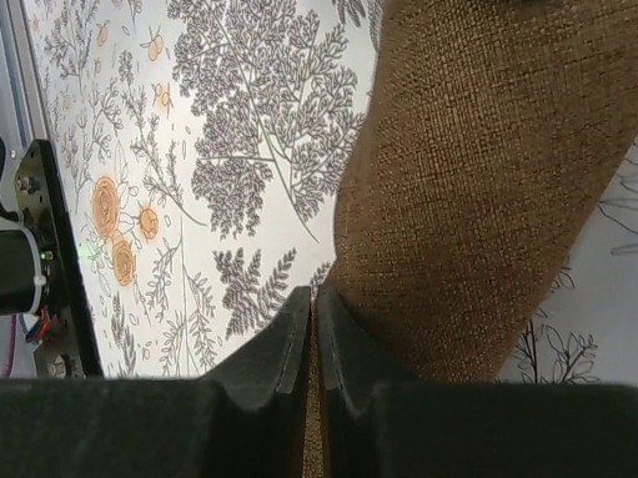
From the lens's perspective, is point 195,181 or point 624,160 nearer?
point 624,160

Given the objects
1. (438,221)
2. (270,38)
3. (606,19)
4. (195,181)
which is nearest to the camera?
(606,19)

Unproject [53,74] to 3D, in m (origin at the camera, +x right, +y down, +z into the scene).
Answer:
(-0.198, -0.123, 0.361)

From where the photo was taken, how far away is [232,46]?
8.38 inches

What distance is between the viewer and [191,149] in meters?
0.238

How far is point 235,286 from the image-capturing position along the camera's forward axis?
0.713 feet

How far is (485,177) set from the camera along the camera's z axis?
0.107 m

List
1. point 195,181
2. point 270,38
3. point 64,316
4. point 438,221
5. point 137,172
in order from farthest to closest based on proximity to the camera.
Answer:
point 64,316 → point 137,172 → point 195,181 → point 270,38 → point 438,221

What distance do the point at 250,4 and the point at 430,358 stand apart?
0.533 feet

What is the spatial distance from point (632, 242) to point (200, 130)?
18.3cm

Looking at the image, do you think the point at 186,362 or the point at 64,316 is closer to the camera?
the point at 186,362

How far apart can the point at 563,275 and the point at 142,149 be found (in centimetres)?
22.5

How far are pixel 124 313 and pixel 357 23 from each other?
217mm

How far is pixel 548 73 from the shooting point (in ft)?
0.320

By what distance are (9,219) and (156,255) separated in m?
0.184

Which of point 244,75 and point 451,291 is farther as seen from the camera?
point 244,75

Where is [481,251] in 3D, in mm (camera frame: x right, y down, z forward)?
(37, 3, 111)

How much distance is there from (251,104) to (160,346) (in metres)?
0.141

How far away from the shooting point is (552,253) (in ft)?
0.365

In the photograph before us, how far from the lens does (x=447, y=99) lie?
10.6 centimetres

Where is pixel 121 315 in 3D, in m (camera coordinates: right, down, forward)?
(-0.119, 0.046, 0.296)

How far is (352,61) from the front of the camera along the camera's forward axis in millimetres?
168

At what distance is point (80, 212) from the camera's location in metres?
0.332
